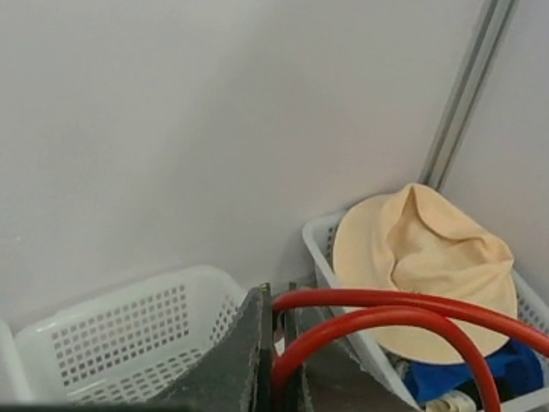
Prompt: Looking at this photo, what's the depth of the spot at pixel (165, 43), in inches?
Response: It's 22.0 inches away.

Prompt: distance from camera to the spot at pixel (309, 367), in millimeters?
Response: Approximately 93 millimeters.

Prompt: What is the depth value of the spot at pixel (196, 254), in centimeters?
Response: Approximately 76.3 centimeters.

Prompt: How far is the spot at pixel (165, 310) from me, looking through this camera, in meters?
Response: Roughly 0.727 meters from the viewpoint.

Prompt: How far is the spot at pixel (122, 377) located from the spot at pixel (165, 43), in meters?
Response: 0.399 meters or so.

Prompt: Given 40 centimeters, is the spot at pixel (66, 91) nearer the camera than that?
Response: No.

